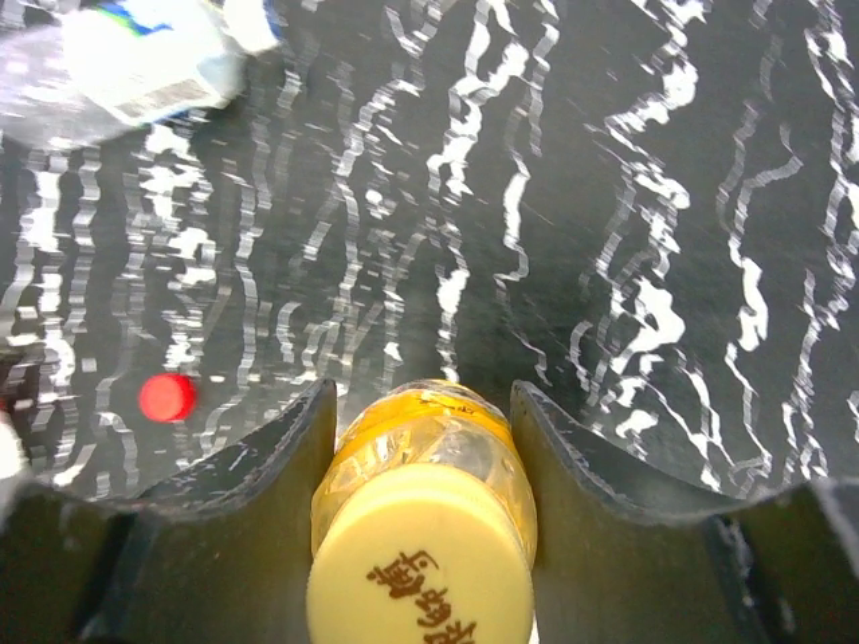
1. If a tape measure were stretched from the red cap at pixel x=168, y=395 to the yellow cap at pixel x=422, y=564, which way would it unroll in the image, left or right?
right
2. Should the photographer's focus distance for the red cap at pixel x=168, y=395 be set farther or nearer compared with that for the bottle at pixel x=424, y=513?
farther
3. If something is placed just right of the red cap at pixel x=168, y=395 in the picture, is it on the side of the red cap at pixel x=168, y=395 that faces the bottle at pixel x=424, y=513?
yes
